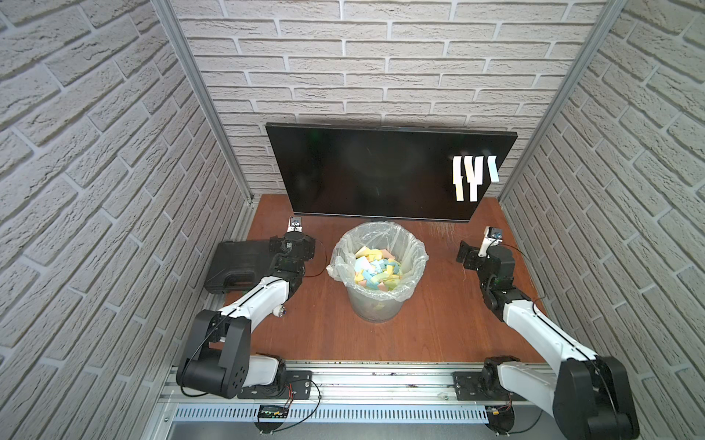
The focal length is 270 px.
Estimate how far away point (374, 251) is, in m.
0.861
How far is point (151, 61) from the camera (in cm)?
68.3
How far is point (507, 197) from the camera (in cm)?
122.6
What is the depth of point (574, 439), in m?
0.417
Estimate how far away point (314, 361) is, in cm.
82.0
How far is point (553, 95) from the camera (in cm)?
89.5
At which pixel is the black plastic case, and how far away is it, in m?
(234, 262), 0.932 m
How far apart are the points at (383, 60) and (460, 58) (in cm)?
23.6
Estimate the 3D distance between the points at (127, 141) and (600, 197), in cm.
122.2
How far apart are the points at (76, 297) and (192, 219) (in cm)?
37.8
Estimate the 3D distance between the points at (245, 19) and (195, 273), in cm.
77.7
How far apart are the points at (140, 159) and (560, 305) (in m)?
1.317
